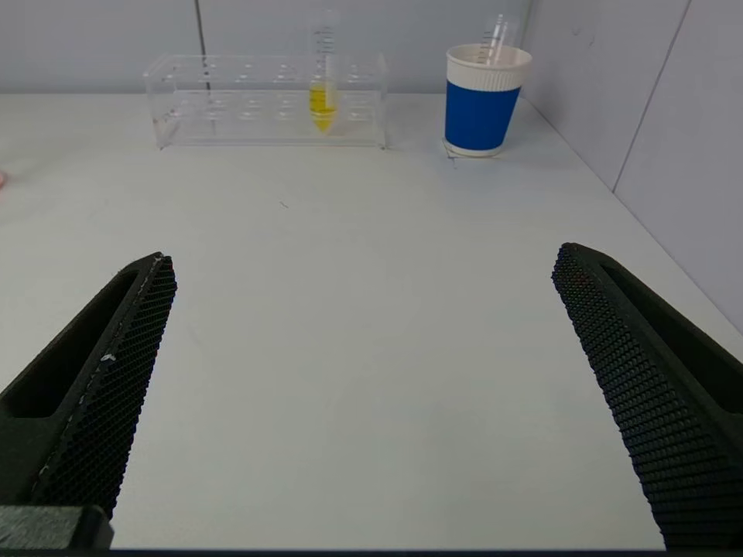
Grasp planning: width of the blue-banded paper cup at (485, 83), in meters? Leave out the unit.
0.063
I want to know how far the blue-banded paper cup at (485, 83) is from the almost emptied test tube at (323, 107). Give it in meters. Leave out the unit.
0.154
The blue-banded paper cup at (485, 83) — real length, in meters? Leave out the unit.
0.089
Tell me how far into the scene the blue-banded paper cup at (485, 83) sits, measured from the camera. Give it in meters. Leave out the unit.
0.450
